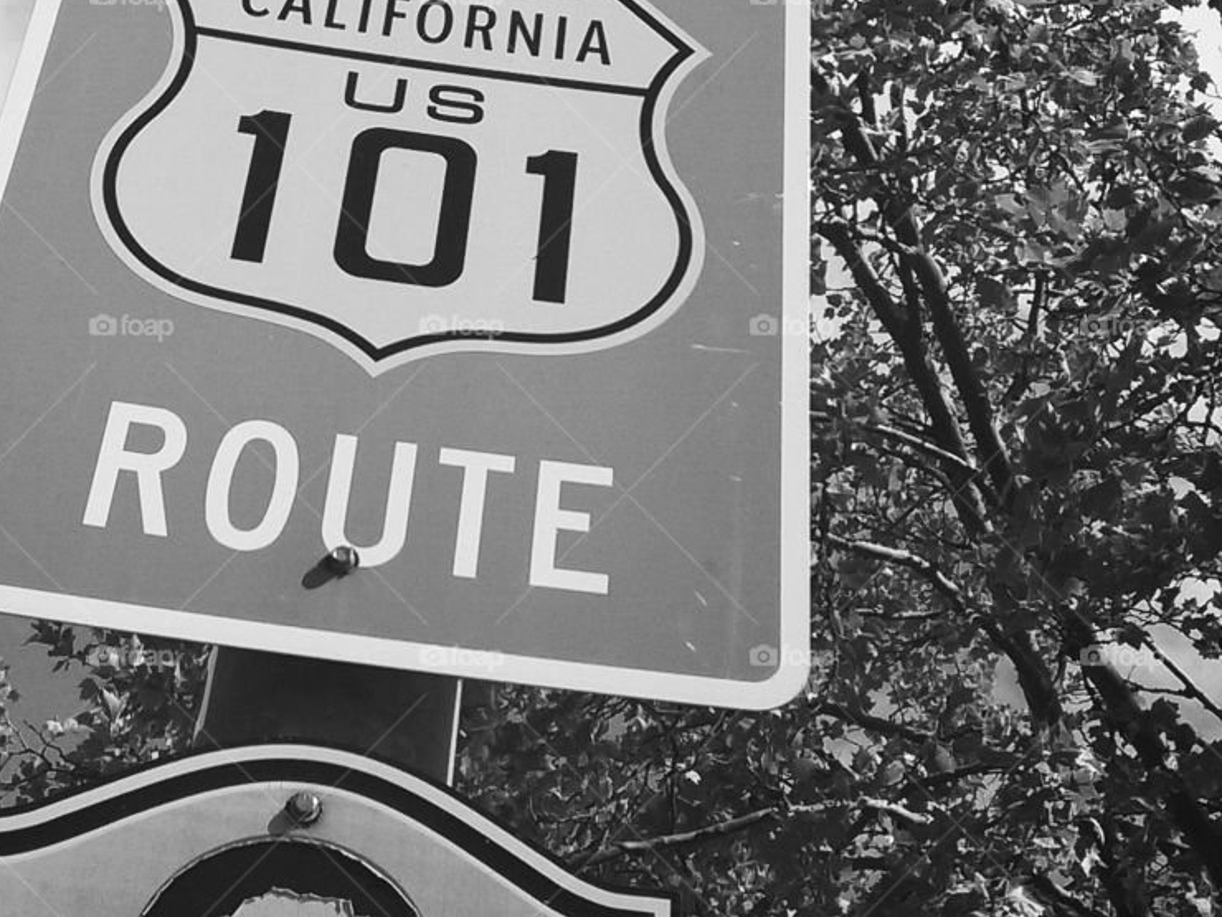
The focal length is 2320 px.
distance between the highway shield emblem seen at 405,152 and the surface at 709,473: 25 cm
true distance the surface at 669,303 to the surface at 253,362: 23 cm
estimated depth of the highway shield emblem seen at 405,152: 130 cm
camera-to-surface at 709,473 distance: 121 cm
